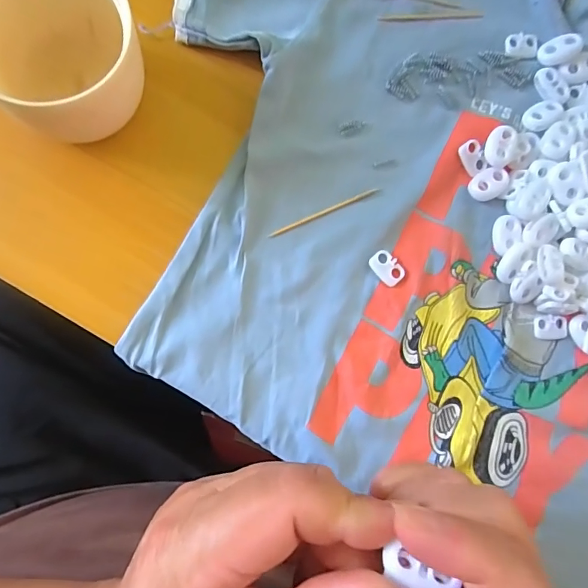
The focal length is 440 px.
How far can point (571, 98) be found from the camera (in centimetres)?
24.8

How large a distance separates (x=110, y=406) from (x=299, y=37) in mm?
248

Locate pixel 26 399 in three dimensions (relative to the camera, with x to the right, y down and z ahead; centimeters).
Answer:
(-17.2, 6.7, 28.4)

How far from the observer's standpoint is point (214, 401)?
0.210m

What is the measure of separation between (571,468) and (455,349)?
0.282 feet

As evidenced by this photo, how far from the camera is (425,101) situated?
0.781 feet

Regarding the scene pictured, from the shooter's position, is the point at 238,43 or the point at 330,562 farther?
the point at 238,43

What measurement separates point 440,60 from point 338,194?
9.5 centimetres

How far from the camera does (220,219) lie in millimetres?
215

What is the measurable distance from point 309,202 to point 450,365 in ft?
0.359

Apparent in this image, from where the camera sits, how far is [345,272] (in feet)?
0.728

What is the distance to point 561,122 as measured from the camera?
0.776ft

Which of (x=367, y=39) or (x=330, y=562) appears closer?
(x=330, y=562)

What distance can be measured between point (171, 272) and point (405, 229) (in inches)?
4.70

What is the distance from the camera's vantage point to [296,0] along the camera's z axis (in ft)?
0.757

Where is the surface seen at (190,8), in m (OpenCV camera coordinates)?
(-0.051, -0.140, 0.217)

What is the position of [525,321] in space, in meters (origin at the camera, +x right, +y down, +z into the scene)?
(0.123, 0.015, 0.235)

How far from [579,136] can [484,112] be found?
0.165 ft

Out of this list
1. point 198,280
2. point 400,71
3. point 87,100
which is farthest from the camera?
point 400,71

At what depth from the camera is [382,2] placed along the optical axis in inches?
9.37

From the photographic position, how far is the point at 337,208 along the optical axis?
22.4 cm

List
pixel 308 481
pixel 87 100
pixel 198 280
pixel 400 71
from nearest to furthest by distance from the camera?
1. pixel 308 481
2. pixel 87 100
3. pixel 198 280
4. pixel 400 71

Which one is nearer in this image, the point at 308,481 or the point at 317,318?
the point at 308,481
